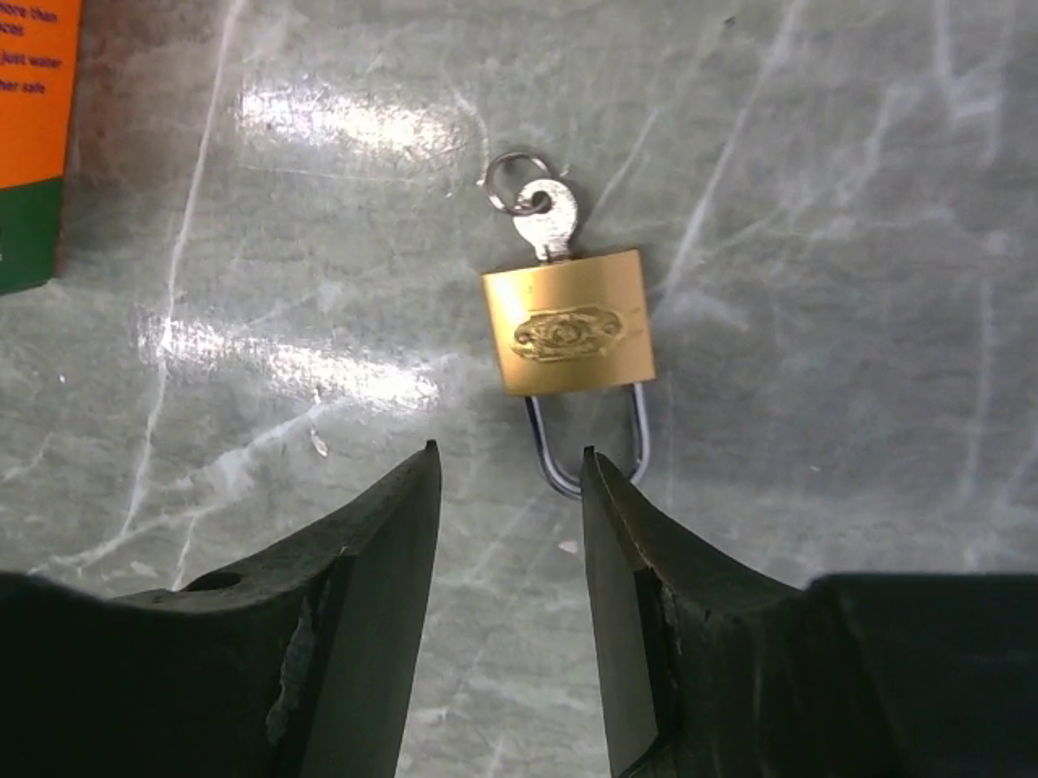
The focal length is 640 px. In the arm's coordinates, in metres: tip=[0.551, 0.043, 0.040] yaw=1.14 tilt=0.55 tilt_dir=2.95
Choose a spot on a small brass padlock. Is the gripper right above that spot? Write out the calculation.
Small brass padlock: pixel (568, 316)
Where the gripper would land: (523, 428)
Error right in the image ~ 0.012 m
Error up in the image ~ 0.033 m
Image right, in the arm's axes = (cos(yaw), sin(yaw)) = (cos(1.14), sin(1.14)) = (0.418, 0.909)
Image up, in the arm's axes = (-sin(yaw), cos(yaw)) = (-0.909, 0.418)
Move = error right * image right + error up * image up = 0.012 * (0.418, 0.909) + 0.033 * (-0.909, 0.418) = (-0.025, 0.025) m
New position = tip + move = (0.551, 0.043) + (-0.025, 0.025) = (0.526, 0.068) m
Distance to move = sqrt((-0.025)**2 + 0.025**2) = 0.035 m
Lined up (within 0.02 m)? 0.035 >= 0.02, so no
